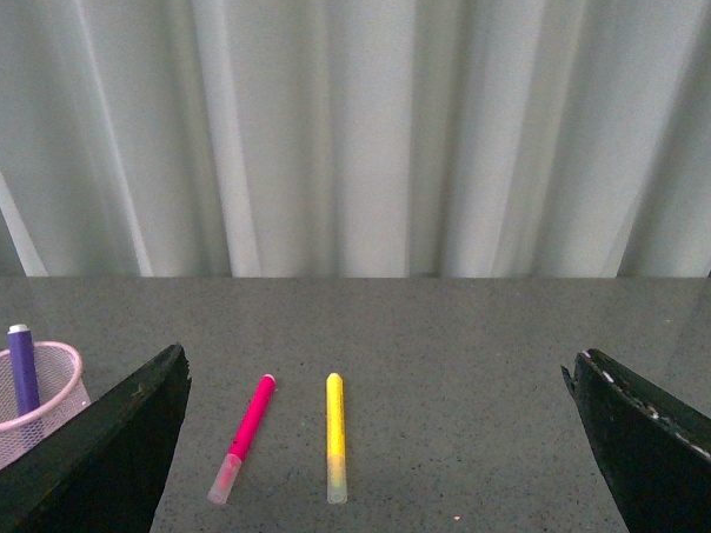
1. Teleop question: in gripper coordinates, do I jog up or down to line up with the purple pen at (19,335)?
down
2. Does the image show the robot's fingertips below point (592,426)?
Nope.
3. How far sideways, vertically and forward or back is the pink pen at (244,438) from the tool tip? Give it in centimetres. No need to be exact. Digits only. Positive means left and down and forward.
(+9, +27, +19)
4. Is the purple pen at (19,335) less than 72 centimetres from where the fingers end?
Yep.
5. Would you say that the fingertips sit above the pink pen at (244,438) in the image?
Yep.
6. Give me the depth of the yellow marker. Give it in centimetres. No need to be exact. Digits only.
43
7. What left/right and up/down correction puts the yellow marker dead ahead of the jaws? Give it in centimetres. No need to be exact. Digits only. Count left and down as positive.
(+1, +26)
